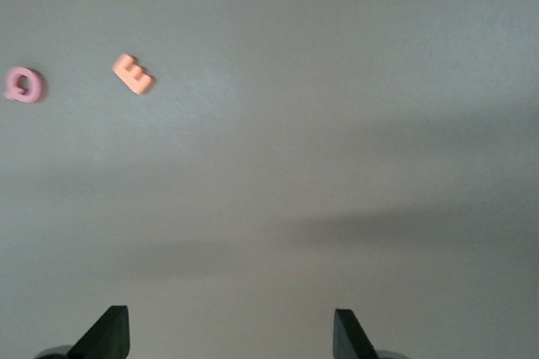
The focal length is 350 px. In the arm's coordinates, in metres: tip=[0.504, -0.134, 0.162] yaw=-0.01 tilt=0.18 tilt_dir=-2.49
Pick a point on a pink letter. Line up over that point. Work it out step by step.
Pink letter: at (24, 85)
Where the gripper would land: (269, 224)
Error right in the picture: about -0.233 m
Error up in the picture: about 0.134 m
Picture right, in the arm's axes = (cos(yaw), sin(yaw)) = (cos(-0.01), sin(-0.01)) = (1.000, -0.010)
Picture up, in the arm's axes = (-sin(yaw), cos(yaw)) = (0.010, 1.000)
Move = error right * picture right + error up * picture up = -0.233 * (1.000, -0.010) + 0.134 * (0.010, 1.000) = (-0.232, 0.136) m
Goal = tip + move = (0.504, -0.134) + (-0.232, 0.136) = (0.272, 0.002) m
Length of the move = sqrt((-0.232)^2 + 0.136^2) = 0.269 m
Lined up already (within 0.02 m)? 0.269 >= 0.02, so no
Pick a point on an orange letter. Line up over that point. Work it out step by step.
Orange letter: at (132, 73)
Where the gripper would land: (269, 224)
Error right in the picture: about -0.118 m
Error up in the picture: about 0.139 m
Picture right, in the arm's axes = (cos(yaw), sin(yaw)) = (cos(-0.01), sin(-0.01)) = (1.000, -0.010)
Picture up, in the arm's axes = (-sin(yaw), cos(yaw)) = (0.010, 1.000)
Move = error right * picture right + error up * picture up = -0.118 * (1.000, -0.010) + 0.139 * (0.010, 1.000) = (-0.117, 0.140) m
Goal = tip + move = (0.504, -0.134) + (-0.117, 0.140) = (0.387, 0.006) m
Length of the move = sqrt((-0.117)^2 + 0.140^2) = 0.182 m
Lined up already (within 0.02 m)? 0.182 >= 0.02, so no
